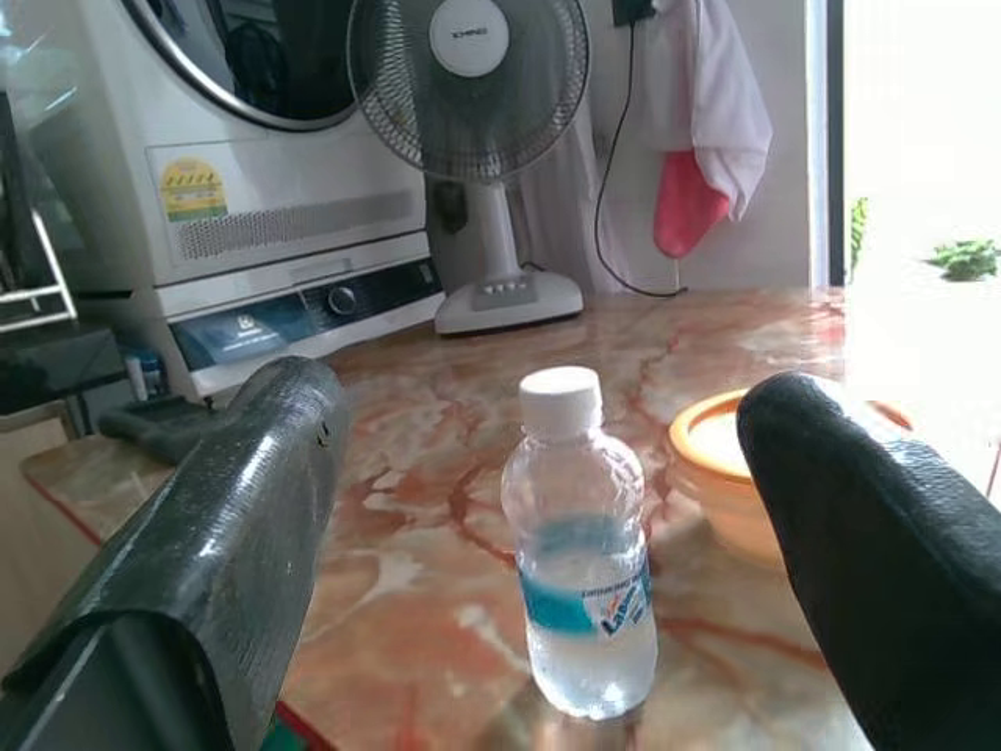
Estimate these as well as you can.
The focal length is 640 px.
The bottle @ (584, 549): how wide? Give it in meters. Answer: 0.050
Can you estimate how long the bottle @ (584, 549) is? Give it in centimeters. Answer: 13.9
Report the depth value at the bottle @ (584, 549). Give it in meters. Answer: 0.228
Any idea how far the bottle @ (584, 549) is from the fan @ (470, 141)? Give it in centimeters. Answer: 85.4
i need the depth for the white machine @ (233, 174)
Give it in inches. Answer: 39.4
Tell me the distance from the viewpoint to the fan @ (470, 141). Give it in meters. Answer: 0.970
